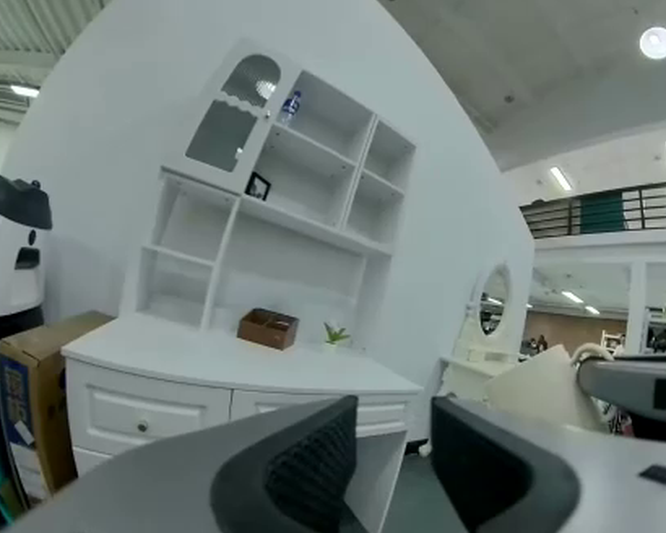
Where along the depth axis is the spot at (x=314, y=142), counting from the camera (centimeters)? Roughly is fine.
In camera coordinates, the spot at (x=314, y=142) has a depth of 98 cm.
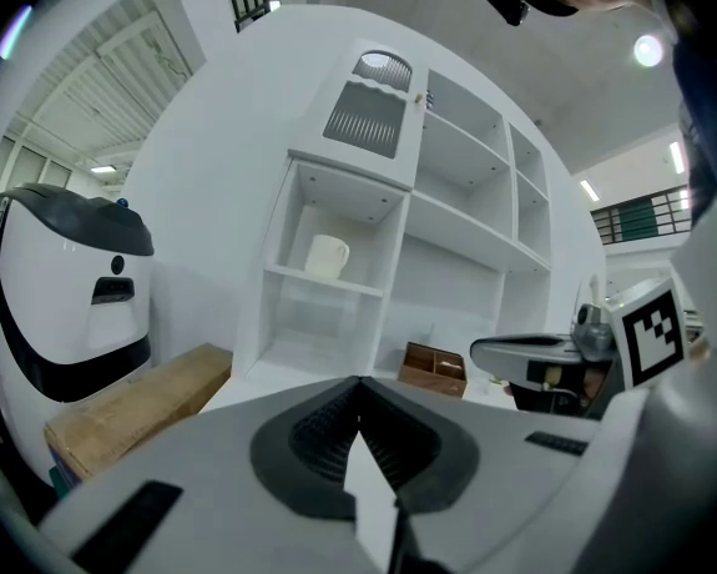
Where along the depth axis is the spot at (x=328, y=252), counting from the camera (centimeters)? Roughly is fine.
In camera coordinates, the spot at (x=328, y=252) has a depth of 41 cm.
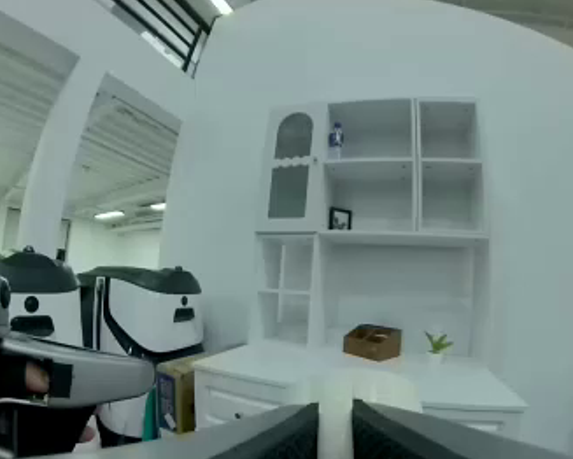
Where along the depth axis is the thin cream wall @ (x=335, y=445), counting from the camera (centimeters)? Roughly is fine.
In camera coordinates, the thin cream wall @ (x=335, y=445) has a depth of 8 cm.
